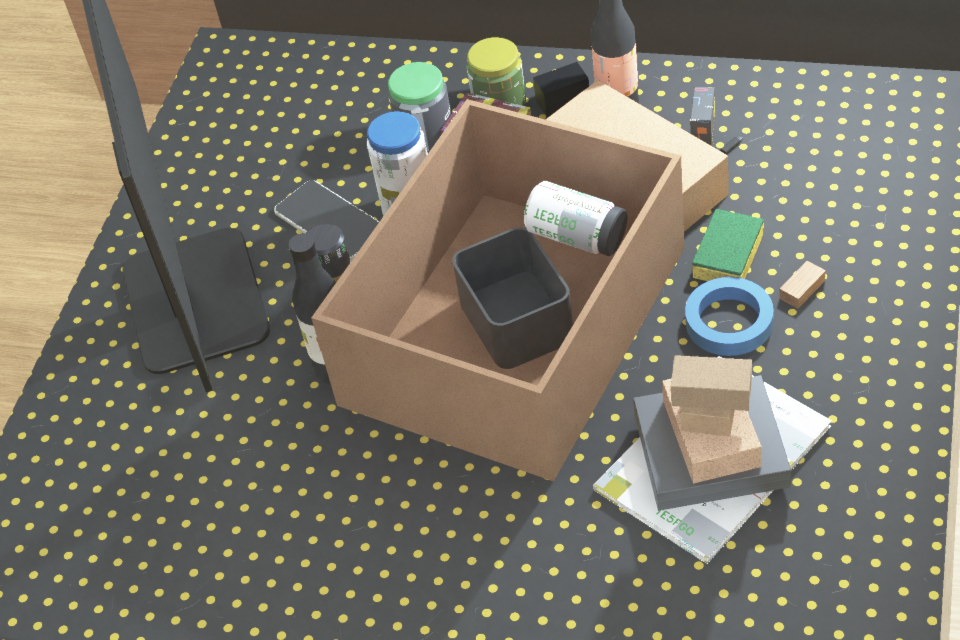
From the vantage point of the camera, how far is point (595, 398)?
2.059m

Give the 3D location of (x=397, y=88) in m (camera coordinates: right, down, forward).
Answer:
(-0.113, -0.318, 2.326)

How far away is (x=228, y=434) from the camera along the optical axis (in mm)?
2108

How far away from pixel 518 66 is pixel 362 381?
0.576 meters

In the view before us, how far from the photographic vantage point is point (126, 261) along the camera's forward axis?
7.577ft

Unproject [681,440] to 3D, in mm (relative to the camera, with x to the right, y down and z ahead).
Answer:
(230, 137, 1933)

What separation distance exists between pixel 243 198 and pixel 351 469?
51.1 centimetres

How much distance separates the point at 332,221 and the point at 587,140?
0.392 m

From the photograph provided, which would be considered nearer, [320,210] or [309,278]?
[309,278]

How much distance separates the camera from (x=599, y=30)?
228.6 cm

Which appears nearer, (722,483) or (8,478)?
(722,483)

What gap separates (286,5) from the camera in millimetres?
2681

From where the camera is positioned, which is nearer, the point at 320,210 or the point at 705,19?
the point at 320,210

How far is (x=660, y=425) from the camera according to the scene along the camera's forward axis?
1981mm

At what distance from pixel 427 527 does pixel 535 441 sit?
0.539 ft

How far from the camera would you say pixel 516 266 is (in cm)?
220.5

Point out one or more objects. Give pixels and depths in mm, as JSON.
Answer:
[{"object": "phone", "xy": [326, 209], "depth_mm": 2332}, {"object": "sponge", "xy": [727, 246], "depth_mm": 2172}]

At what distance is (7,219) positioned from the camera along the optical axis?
3392 mm
